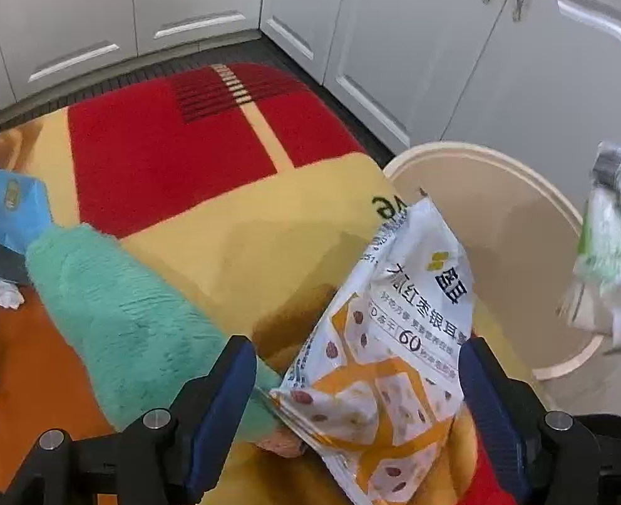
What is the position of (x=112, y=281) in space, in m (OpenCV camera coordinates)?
(-0.080, 0.011, 0.141)

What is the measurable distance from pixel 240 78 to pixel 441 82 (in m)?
0.589

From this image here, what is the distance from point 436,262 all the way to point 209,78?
0.783ft

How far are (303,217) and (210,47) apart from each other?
51.65 inches

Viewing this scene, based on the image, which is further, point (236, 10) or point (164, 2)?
point (236, 10)

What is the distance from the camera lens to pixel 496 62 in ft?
1.940

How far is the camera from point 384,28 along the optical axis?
797 mm

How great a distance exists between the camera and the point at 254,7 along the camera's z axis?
1.198m

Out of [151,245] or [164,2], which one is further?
[164,2]

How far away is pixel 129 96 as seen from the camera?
0.875 feet

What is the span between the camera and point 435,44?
27.27 inches

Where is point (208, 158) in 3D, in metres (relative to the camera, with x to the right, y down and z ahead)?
(-0.067, -0.060, 0.237)

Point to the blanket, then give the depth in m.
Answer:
(162, 156), 0.235 m

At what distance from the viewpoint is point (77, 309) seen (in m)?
0.130

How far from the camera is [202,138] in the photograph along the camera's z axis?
24.7cm

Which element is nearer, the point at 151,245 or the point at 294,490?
the point at 294,490

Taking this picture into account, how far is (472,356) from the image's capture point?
0.099 m

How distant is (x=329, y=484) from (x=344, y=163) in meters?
0.191
